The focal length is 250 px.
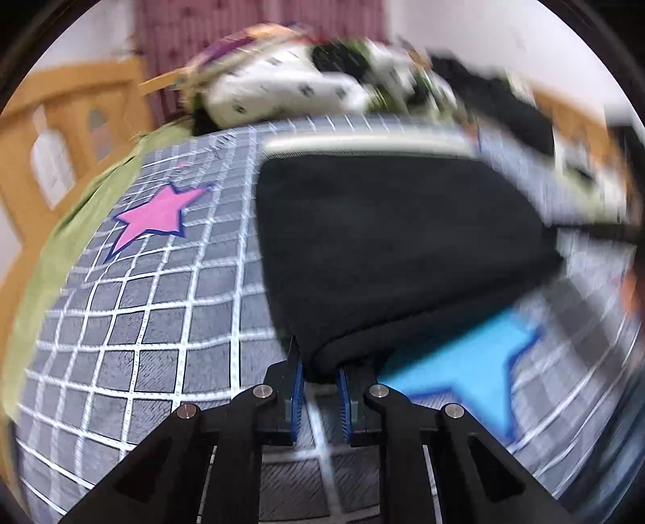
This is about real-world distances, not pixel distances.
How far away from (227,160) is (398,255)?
379 mm

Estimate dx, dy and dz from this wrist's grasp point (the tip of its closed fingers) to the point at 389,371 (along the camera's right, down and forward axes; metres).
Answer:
(0.043, 0.021, 0.008)

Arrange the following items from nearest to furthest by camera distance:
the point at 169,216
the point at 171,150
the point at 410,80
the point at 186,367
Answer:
the point at 186,367 → the point at 169,216 → the point at 171,150 → the point at 410,80

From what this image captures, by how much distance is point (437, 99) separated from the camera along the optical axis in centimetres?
61.1

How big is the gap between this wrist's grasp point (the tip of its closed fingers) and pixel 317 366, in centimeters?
2.7

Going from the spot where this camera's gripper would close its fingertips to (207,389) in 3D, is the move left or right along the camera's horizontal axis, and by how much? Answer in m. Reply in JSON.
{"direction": "left", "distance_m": 0.069}

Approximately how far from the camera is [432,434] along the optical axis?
62 mm

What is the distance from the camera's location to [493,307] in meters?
0.140

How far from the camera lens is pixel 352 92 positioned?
0.498 m

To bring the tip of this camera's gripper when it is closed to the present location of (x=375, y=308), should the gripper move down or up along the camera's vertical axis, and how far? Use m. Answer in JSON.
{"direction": "up", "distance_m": 0.020}

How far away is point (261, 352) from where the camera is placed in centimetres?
15.3

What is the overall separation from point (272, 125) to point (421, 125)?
37.5cm

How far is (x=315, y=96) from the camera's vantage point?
0.477 m

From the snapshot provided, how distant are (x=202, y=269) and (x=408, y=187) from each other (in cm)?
20.7

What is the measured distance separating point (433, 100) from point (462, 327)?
2.696ft

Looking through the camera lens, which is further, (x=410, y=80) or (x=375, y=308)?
(x=410, y=80)

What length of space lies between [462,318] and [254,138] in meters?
0.492

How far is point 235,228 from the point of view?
0.247m

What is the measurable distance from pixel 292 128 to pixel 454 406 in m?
0.544

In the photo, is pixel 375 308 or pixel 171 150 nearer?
pixel 375 308

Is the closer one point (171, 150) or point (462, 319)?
point (462, 319)

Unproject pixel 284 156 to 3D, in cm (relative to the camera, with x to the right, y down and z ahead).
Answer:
(-3.8, -13.8, 25.3)

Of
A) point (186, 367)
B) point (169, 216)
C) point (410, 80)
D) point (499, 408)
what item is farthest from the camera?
point (410, 80)

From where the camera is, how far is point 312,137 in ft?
0.865

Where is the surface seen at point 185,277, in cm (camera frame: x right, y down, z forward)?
(-12.0, -0.2, 20.2)

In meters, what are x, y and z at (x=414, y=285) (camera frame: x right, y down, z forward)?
(0.055, 0.004, 0.134)

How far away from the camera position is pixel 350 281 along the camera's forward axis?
139mm
